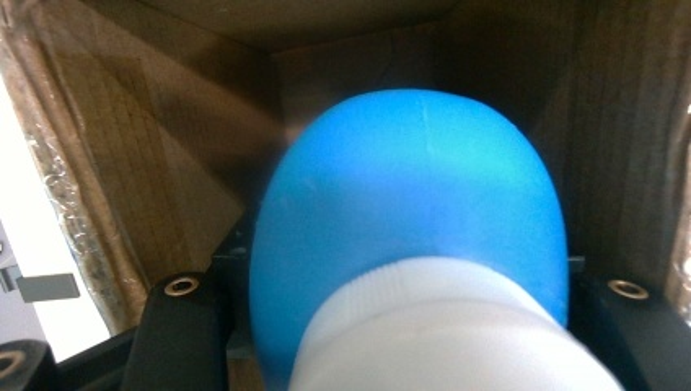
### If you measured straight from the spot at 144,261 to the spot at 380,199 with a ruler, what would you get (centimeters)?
4.7 centimetres

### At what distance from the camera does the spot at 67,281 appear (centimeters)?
27.1 centimetres

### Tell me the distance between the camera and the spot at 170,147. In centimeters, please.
9.1 centimetres

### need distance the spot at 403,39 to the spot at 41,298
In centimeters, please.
32.9 centimetres

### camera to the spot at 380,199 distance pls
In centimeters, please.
6.7 centimetres

